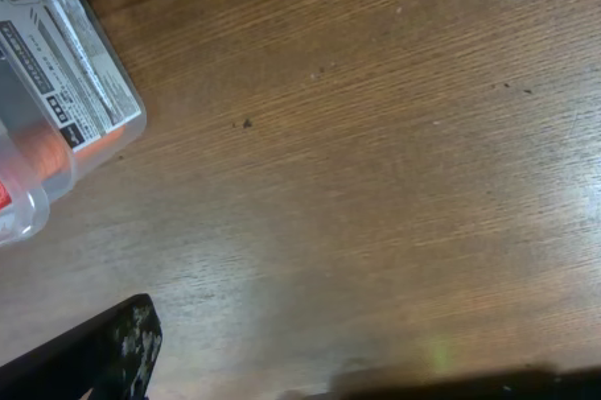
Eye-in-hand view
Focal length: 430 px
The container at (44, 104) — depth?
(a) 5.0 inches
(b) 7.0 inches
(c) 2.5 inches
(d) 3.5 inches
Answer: (b)
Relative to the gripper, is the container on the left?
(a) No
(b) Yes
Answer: (b)
